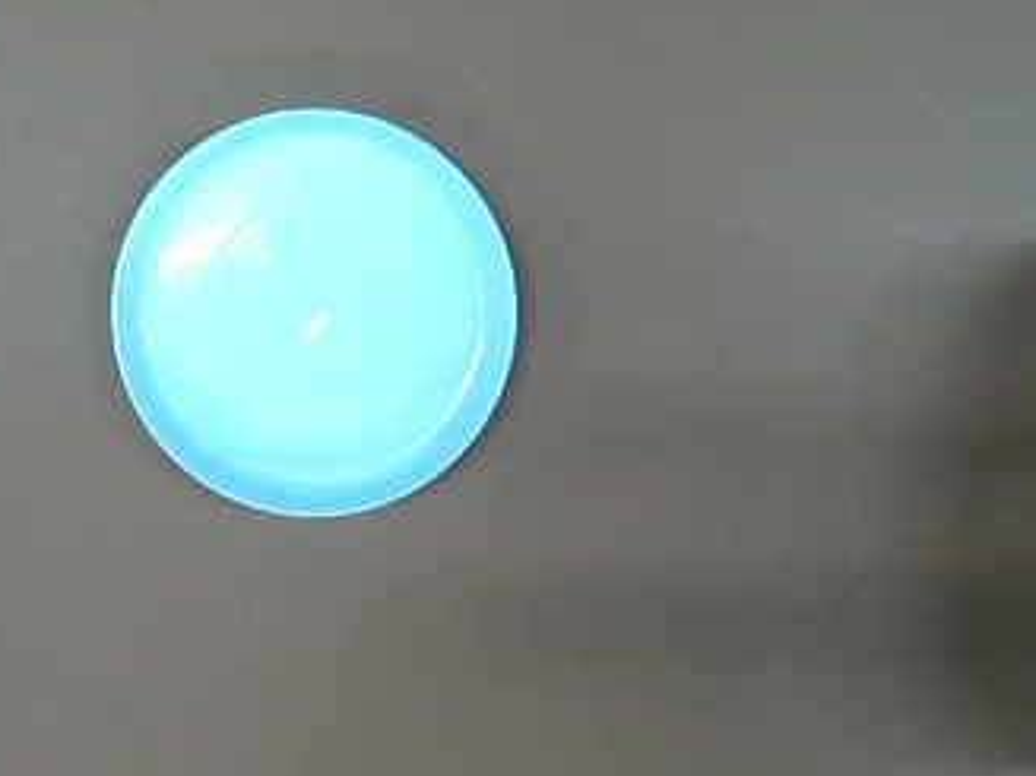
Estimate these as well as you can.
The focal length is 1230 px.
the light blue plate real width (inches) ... 7
